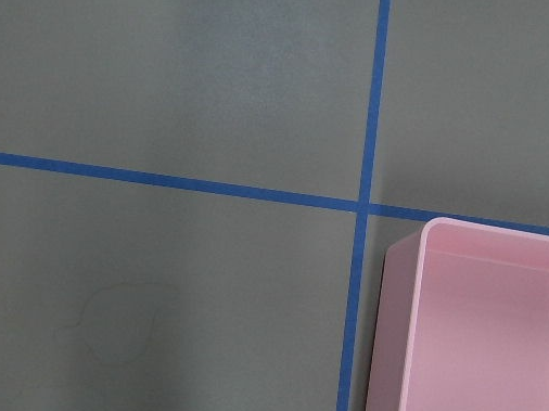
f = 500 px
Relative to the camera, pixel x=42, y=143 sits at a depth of seventeen inches.
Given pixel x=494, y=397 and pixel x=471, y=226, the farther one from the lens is pixel x=494, y=397.
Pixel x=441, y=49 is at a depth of nineteen inches.
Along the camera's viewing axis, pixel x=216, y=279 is seventeen inches out.
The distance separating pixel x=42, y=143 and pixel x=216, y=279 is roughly eight inches.
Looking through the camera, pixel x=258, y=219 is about seventeen inches away.
